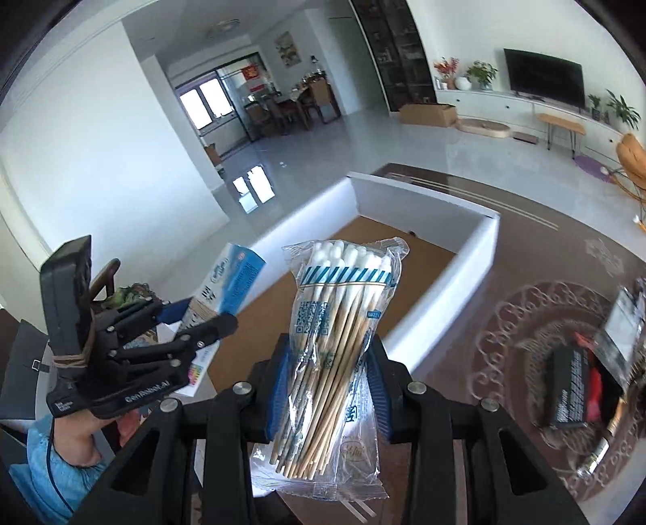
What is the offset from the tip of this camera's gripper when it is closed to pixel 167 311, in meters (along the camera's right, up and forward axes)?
(-0.125, 0.011, 0.035)

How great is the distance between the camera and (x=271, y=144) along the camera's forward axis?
155.61 inches

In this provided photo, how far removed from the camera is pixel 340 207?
0.53 m

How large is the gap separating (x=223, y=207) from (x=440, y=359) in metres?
2.78

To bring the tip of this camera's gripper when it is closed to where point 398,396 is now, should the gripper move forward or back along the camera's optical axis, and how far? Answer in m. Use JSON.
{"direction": "back", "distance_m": 0.051}

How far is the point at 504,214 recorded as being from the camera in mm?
403

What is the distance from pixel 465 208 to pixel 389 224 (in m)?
0.19

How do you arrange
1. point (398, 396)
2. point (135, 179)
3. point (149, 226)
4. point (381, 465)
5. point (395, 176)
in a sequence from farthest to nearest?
1. point (149, 226)
2. point (135, 179)
3. point (395, 176)
4. point (381, 465)
5. point (398, 396)

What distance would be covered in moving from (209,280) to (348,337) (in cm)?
12.1

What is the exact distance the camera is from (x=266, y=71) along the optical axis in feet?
13.66

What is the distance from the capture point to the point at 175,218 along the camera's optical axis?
73.05 inches

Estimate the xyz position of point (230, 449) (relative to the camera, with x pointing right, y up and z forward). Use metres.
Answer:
(-0.026, -0.047, 0.053)

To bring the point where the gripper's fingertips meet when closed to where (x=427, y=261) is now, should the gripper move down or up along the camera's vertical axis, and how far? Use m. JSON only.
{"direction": "up", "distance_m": 0.065}

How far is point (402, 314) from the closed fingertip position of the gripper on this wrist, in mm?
246

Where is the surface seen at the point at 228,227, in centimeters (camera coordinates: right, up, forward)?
(-91.0, 47.1, 216.2)

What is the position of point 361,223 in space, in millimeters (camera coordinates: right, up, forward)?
(77, 120, 533)

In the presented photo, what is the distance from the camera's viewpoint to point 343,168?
2.19 m

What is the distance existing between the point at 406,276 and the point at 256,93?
19.491ft

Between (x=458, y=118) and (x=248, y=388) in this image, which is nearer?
(x=248, y=388)

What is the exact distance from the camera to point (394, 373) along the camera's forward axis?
0.09 metres

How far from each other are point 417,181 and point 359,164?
1762 mm

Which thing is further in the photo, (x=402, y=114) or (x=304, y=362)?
(x=402, y=114)

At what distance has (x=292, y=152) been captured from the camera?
315.4cm

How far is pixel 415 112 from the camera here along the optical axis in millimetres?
2340

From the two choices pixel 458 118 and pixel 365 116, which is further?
pixel 365 116

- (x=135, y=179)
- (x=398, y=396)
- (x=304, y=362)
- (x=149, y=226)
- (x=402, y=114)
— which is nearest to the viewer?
(x=398, y=396)

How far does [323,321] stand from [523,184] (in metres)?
1.90
